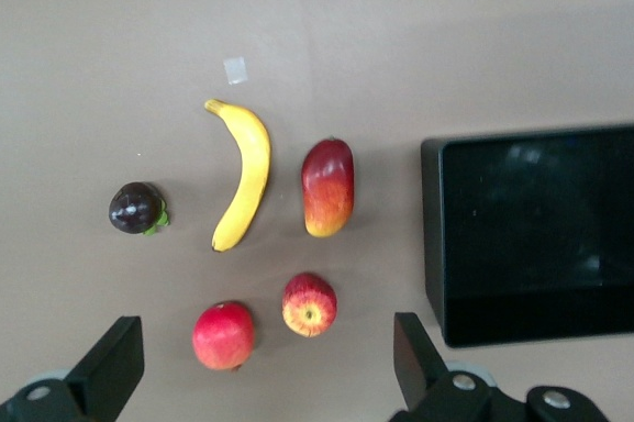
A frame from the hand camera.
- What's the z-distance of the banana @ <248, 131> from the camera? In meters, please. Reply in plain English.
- The camera is separated from the banana @ <248, 131> by 0.507 meters.
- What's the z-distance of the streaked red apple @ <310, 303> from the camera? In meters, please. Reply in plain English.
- The camera is separated from the streaked red apple @ <310, 303> by 0.510 meters.
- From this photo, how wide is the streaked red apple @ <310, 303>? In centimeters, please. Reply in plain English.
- Width-wise, the streaked red apple @ <310, 303> comes in at 6.6 centimeters.
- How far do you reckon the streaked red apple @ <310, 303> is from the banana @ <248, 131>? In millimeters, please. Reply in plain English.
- As the crow flies, the streaked red apple @ <310, 303> to the banana @ <248, 131> is 219 millimeters.
